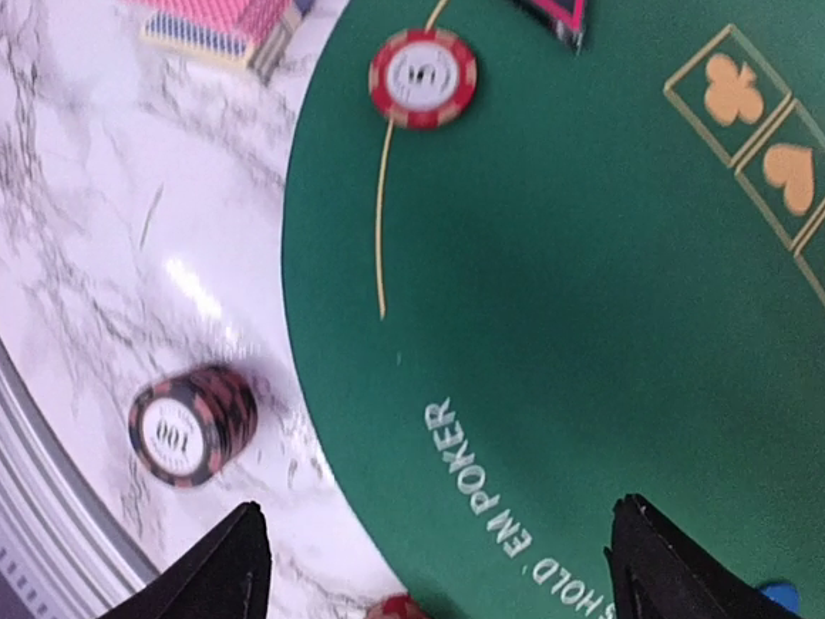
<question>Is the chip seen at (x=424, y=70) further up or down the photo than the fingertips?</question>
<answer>up</answer>
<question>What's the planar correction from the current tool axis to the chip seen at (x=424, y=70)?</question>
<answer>0.5 cm to the left and 8.4 cm up</answer>
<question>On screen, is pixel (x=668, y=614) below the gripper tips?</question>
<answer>yes</answer>
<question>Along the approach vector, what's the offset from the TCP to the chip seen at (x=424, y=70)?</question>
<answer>about 12.5 cm</answer>
